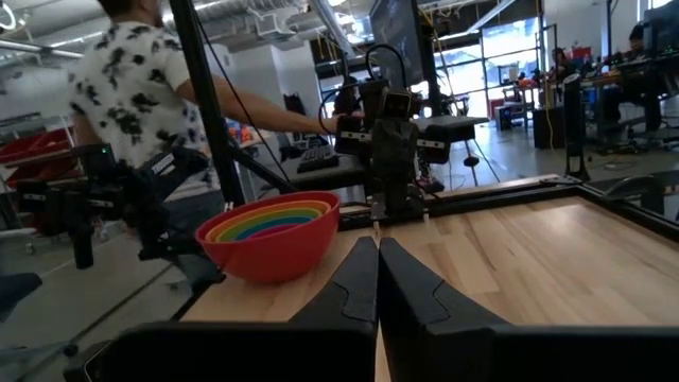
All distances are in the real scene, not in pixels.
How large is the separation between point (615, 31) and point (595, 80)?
0.878m

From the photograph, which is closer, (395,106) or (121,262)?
(395,106)

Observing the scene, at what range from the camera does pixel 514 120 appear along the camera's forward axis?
5.083m

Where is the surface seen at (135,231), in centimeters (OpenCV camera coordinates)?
(-51.1, 9.8, 85.4)

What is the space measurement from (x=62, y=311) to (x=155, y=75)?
231.9cm

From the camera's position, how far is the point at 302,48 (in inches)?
204.06

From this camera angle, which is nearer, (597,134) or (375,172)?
(375,172)

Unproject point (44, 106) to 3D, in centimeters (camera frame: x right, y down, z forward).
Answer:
(-317.0, -91.3, 366.2)

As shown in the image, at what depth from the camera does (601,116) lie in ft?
12.388

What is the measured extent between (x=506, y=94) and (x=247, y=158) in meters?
5.111

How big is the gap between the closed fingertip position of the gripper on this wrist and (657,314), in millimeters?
414

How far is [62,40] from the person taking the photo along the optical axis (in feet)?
11.871

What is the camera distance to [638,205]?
596 millimetres

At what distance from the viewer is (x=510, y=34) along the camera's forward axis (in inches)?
188.09

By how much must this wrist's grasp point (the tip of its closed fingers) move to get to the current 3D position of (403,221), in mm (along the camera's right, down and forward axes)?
(124, 44, 642)

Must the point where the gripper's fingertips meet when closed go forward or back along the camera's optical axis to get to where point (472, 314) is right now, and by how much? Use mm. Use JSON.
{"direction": "back", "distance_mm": 47}

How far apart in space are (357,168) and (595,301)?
78.3 cm

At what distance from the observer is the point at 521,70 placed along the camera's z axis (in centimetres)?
485.1

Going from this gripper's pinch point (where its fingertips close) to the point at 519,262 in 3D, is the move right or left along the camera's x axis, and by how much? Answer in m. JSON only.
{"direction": "right", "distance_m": 0.247}

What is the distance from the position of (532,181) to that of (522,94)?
478.2 centimetres

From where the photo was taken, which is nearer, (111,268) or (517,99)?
(111,268)

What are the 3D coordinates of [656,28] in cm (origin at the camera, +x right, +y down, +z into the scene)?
(313.7, -163.6, 343.6)

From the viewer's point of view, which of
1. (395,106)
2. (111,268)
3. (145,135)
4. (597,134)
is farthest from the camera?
(597,134)

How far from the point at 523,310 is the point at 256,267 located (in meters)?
0.361

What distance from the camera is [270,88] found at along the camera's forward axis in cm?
520.0

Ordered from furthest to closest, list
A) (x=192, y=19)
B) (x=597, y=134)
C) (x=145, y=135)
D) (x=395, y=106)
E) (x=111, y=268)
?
(x=597, y=134), (x=111, y=268), (x=145, y=135), (x=192, y=19), (x=395, y=106)

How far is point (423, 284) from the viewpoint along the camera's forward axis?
7.4cm
